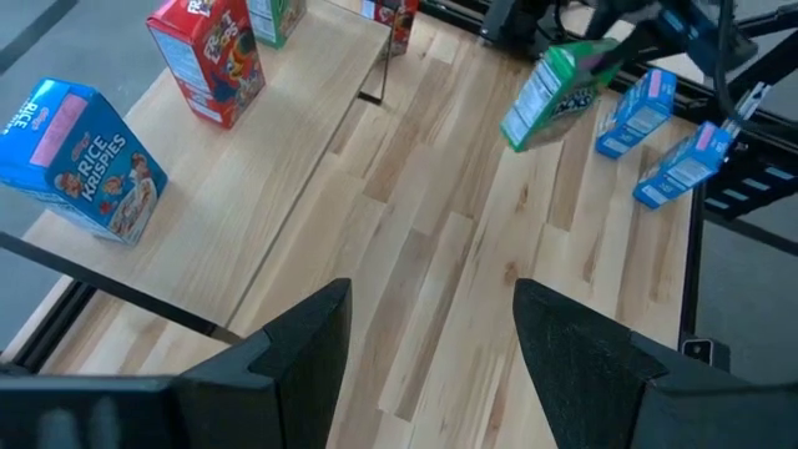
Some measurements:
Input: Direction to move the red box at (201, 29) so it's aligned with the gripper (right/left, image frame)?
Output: right
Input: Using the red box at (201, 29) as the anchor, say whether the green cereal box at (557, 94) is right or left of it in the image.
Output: right
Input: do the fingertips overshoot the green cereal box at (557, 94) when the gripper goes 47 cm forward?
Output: Yep.
